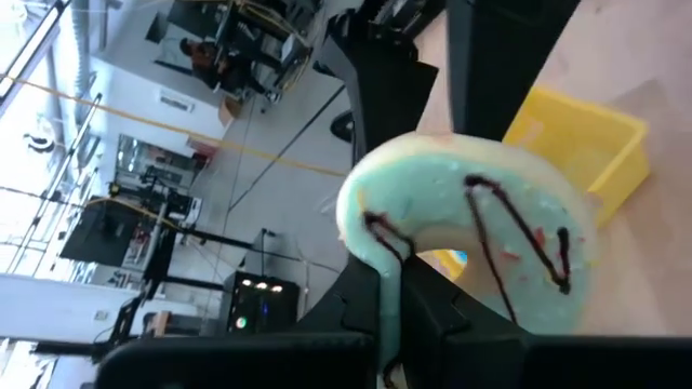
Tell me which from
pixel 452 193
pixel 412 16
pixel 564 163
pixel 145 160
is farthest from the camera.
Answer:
pixel 145 160

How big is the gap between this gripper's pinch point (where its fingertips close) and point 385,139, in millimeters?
63

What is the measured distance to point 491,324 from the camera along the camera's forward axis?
0.061 meters

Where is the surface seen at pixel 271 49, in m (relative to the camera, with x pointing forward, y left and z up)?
(4.554, 1.004, 1.955)

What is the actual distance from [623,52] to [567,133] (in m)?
0.074

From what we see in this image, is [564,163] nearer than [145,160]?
Yes

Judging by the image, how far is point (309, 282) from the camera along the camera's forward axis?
7.814 feet

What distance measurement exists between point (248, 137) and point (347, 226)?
5344 mm

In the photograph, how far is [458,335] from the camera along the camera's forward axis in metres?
0.057

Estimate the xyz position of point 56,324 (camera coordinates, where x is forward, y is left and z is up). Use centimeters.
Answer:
(266.4, 224.5, -96.7)

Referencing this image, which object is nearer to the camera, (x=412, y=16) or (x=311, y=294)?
(x=412, y=16)

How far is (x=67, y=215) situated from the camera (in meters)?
4.362

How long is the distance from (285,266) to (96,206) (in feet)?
6.091

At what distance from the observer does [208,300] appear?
2840mm

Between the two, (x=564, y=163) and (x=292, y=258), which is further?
(x=292, y=258)

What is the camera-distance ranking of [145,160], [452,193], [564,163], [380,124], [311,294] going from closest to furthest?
[452,193]
[380,124]
[564,163]
[311,294]
[145,160]

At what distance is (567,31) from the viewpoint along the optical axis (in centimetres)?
31.2

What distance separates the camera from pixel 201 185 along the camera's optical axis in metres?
5.597

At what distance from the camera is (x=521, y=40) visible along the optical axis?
0.088m

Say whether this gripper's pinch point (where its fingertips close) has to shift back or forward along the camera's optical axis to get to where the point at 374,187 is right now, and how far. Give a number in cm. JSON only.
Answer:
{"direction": "back", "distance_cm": 2.2}

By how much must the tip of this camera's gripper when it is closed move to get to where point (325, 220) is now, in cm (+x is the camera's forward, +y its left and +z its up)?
(233.3, 16.9, -13.4)

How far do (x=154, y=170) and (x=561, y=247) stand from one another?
574.8cm

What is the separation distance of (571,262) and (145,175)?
5.717 meters

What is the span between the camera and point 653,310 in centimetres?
20.8

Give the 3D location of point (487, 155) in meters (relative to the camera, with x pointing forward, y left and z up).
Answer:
(0.084, -0.033, 0.011)

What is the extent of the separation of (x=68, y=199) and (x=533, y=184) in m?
5.638

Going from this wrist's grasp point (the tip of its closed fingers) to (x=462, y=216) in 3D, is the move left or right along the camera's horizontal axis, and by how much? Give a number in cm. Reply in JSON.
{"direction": "right", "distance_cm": 1.9}
